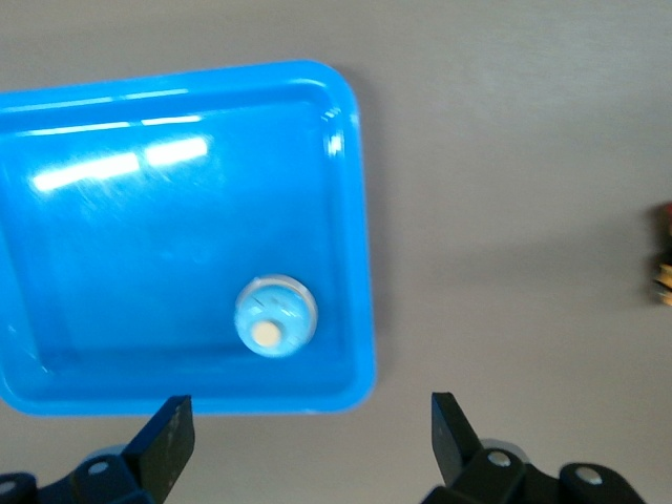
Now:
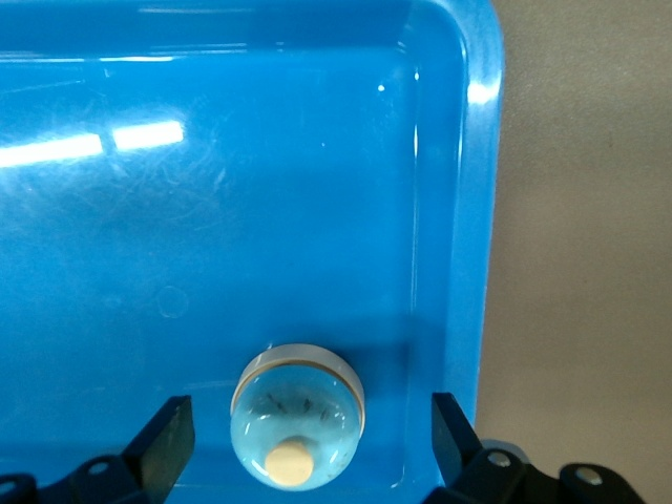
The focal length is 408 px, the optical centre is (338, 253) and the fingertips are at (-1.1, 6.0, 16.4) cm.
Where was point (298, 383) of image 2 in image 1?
[271, 292]
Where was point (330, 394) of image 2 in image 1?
[289, 297]
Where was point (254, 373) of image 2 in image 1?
[248, 290]
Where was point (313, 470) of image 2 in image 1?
[282, 340]
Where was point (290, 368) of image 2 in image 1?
[267, 286]
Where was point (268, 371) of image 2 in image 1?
[255, 289]
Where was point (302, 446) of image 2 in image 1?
[274, 325]
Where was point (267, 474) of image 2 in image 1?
[254, 339]
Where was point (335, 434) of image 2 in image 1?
[293, 319]
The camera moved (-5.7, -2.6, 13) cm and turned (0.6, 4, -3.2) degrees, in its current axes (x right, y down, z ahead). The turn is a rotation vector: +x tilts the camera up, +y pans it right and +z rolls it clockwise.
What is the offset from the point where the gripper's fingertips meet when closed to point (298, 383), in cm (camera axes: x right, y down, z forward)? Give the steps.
Match in image 1: (271, 292)
Lens distortion: small
With the camera's turn undone = (271, 292) rotated by (-0.6, -4, 3.2) degrees = (239, 292)
Shift in y = 292 - 383 = -91 px
Pixels from centre = 292 - 253 = 39 px
Depth = (focal length * move down - pixels from centre * move ahead) / shift = (408 * (-2.6) - 39 * 13) / (-91) = (-1060.8 - 507) / (-91) = -1567.8 / (-91) = 17.2 cm
Right of the camera = (x - centre x) * depth / focal length = (298 - 338) * 17.2 / 408 = -1.7 cm
Down from the camera = (y - centre y) * depth / focal length = (383 - 253) * 17.2 / 408 = 5.5 cm
From the fingertips = (right, down, depth) - fingertips = (-1.7, 5.5, 17.2) - (-1.1, 6.0, 16.4) = (-0.6, -0.5, 0.8) cm
Between the fingers? maybe
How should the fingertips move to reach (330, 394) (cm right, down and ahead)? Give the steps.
Match in image 1: (289, 297)
Lens distortion: small
With the camera's turn undone = (289, 297) rotated by (-0.6, -4, 3.2) degrees = (257, 298)
Shift in y = 298 - 394 = -96 px
Pixels from centre = 298 - 253 = 45 px
Depth = (focal length * move down - pixels from centre * move ahead) / shift = (408 * (-2.6) - 45 * 13) / (-96) = (-1060.8 - 585) / (-96) = -1645.8 / (-96) = 17.1 cm
Right of the camera = (x - centre x) * depth / focal length = (330 - 338) * 17.1 / 408 = -0.3 cm
Down from the camera = (y - centre y) * depth / focal length = (394 - 253) * 17.1 / 408 = 5.9 cm
From the fingertips = (right, down, depth) - fingertips = (-0.3, 5.9, 17.1) - (-1.1, 6.0, 16.4) = (0.8, -0.1, 0.7) cm
Between the fingers? maybe
